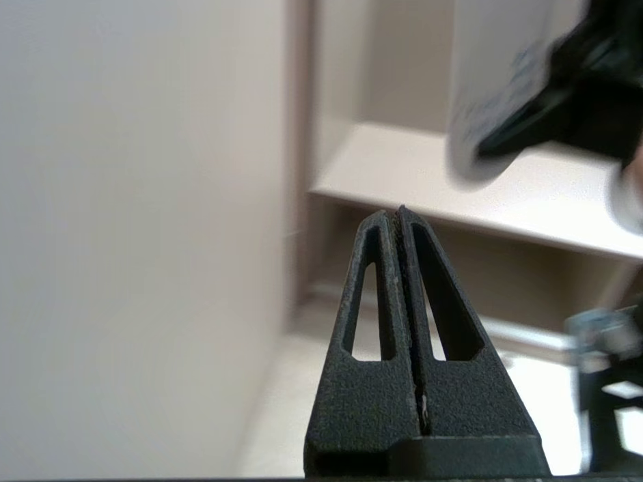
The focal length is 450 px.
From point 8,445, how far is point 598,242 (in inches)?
45.10

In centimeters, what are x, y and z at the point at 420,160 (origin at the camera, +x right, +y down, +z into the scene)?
(28.5, -23.0, 124.9)

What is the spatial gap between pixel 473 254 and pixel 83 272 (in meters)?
1.25

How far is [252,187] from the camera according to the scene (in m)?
0.76

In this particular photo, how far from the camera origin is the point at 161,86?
1.555 feet

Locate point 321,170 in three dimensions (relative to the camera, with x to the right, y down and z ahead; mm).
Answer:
(5, -169, 1072)

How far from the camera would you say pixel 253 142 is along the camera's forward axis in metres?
0.73

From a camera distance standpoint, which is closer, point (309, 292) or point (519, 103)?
point (519, 103)

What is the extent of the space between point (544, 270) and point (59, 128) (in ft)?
4.63

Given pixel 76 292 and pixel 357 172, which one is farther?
pixel 357 172

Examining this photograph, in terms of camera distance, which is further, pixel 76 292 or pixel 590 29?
pixel 76 292

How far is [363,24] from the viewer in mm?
1156

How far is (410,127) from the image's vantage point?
1.42 meters

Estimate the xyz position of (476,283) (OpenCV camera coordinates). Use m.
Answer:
(0.476, 0.129, 1.328)

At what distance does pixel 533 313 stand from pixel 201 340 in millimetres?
1007

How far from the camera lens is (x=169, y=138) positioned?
50.2 cm

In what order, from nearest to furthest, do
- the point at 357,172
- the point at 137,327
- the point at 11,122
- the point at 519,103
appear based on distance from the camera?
1. the point at 519,103
2. the point at 11,122
3. the point at 137,327
4. the point at 357,172

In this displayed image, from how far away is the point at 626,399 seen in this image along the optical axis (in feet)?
1.60

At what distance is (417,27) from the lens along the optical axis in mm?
1265

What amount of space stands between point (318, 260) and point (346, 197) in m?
0.24

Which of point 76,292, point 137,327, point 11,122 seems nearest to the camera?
point 11,122

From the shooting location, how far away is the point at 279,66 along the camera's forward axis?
0.78m

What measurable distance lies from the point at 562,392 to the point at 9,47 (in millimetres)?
1258
